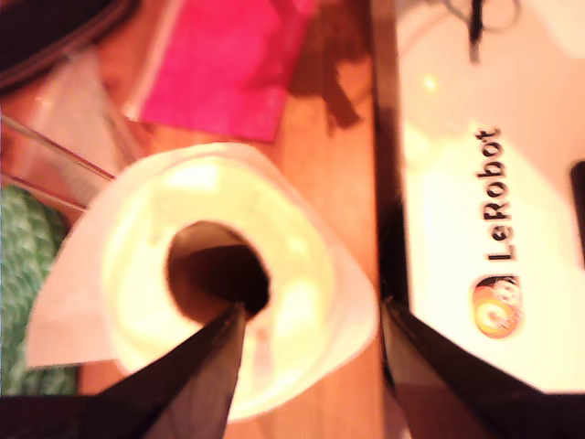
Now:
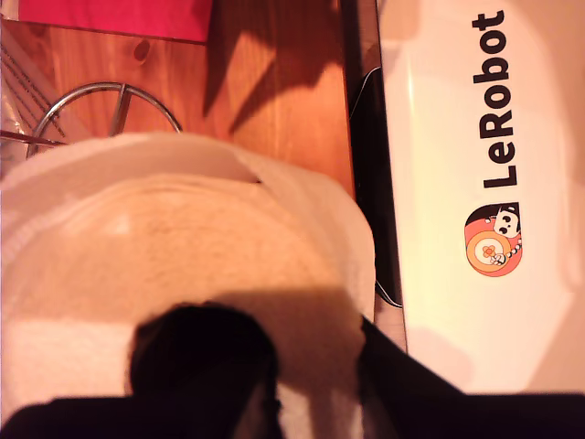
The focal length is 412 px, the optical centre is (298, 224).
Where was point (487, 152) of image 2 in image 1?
[489, 232]
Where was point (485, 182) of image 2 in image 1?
[489, 257]
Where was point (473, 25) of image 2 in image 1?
[477, 138]
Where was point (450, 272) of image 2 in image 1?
[460, 333]
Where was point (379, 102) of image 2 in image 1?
[401, 191]
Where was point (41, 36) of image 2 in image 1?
[151, 132]
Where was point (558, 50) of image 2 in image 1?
[544, 158]
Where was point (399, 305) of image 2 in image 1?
hidden
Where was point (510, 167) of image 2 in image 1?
[510, 246]
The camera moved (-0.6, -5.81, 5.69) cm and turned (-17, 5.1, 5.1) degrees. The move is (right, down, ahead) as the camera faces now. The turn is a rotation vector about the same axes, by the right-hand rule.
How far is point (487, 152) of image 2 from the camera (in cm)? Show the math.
In image 1: (489, 232)
Lens distortion: small
Without the rotation = (489, 232) rotated by (17, -5.1, -5.1) degrees = (448, 93)
Shift in y = 93 - 152 = -59 px
Pixels from centre = 93 - 224 = -131 px
Depth = (focal length * move down - pixels from centre * move ahead) / shift = (412 * (-5.81) - (-131) * 5.69) / (-59) = (-2393.72 - (-745.39)) / (-59) = -1648.33 / (-59) = 27.9 cm
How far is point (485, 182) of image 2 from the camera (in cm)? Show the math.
In image 1: (489, 257)
Lens distortion: small
Without the rotation = (489, 257) rotated by (17, -5.1, -5.1) degrees = (447, 119)
Shift in y = 119 - 182 = -63 px
Pixels from centre = 119 - 224 = -105 px
Depth = (focal length * move down - pixels from centre * move ahead) / shift = (412 * (-5.81) - (-105) * 5.69) / (-63) = (-2393.72 - (-597.45)) / (-63) = -1796.27 / (-63) = 28.5 cm
